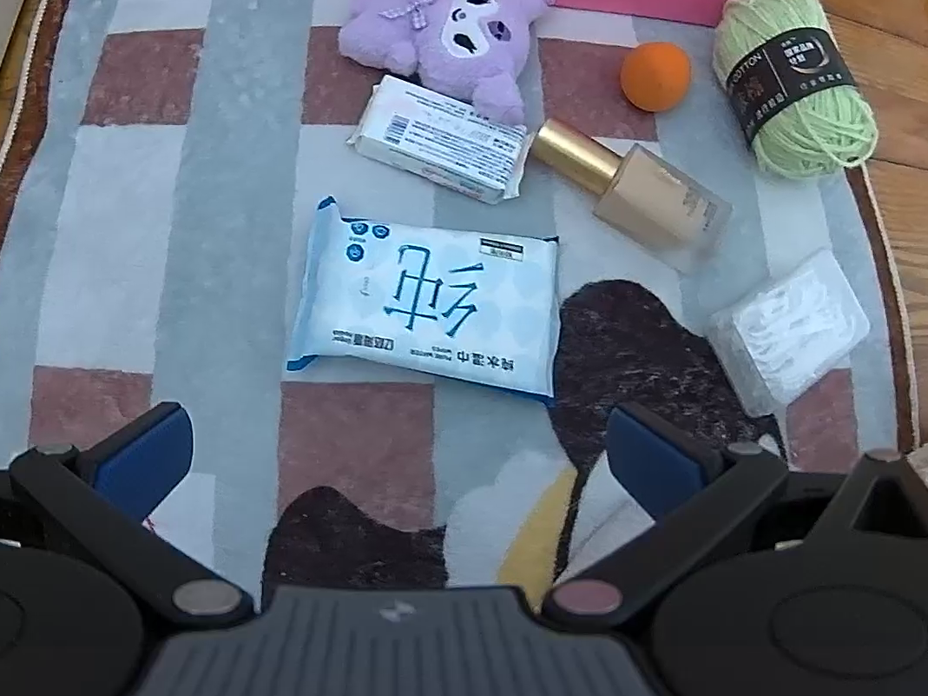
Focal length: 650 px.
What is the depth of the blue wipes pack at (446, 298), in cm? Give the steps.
Physical size ≈ 12.1 cm
Edge pixels: (303, 282), (558, 312)
Size in pixels = sqrt((558 - 303)^2 + (312 - 282)^2) = 257 px
Distance = focal length * physical size / size in pixels = 650 * 12.1 / 257 = 30.6 cm
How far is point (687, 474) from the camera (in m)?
0.099
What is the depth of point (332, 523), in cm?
28.1
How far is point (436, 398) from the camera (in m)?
0.302
